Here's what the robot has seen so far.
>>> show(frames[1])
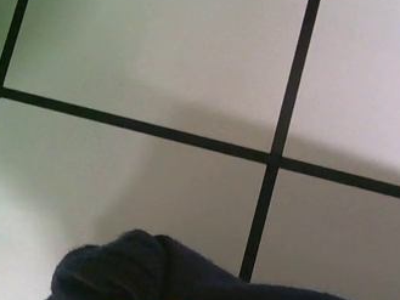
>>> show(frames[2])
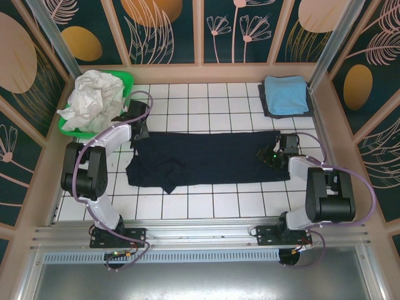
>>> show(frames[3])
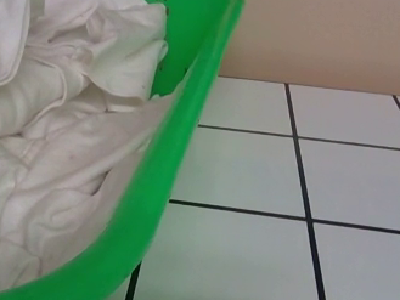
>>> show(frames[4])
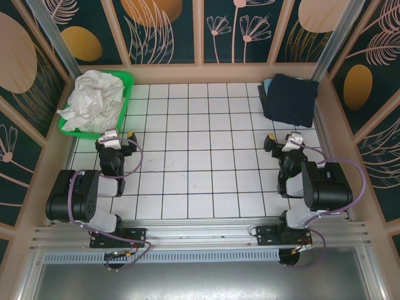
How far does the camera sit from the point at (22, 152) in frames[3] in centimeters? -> 25.6 cm
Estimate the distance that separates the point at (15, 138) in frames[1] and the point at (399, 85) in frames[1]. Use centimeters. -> 12.9 cm
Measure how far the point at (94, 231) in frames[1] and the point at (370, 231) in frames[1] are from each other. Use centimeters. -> 8.9 cm
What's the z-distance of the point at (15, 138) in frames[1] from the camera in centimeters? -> 16.2 cm
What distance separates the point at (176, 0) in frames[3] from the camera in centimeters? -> 40.5 cm
